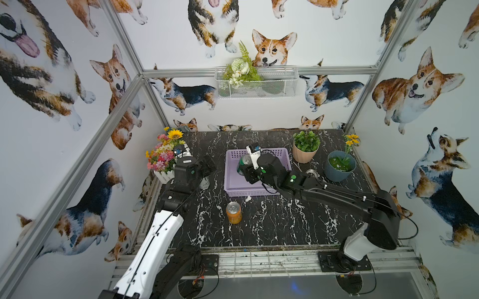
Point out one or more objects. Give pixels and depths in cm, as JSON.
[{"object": "aluminium mounting rail frame", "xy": [401, 261], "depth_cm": 76.9}, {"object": "white green artificial flower bunch", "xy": [235, 78], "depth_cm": 81.2}]
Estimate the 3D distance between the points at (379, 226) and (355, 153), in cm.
86.8
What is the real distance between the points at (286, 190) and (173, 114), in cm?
90.4
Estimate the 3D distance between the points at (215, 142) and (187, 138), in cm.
19.6
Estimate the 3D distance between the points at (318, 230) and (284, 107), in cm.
70.2
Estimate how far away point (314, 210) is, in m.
0.902
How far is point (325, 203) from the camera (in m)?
0.526
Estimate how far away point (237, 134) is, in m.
1.228
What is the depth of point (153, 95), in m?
1.024
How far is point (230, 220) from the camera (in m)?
0.834
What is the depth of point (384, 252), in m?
0.791
